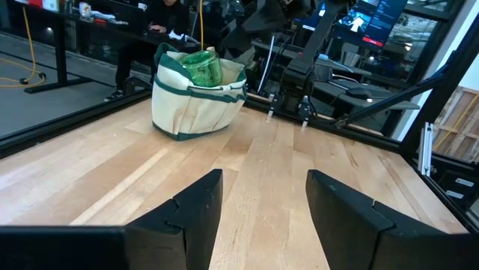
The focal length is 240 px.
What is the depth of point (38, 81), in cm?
244.9
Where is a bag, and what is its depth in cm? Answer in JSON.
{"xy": [195, 109], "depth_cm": 44.8}
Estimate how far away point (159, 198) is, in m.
0.318
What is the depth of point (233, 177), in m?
0.405
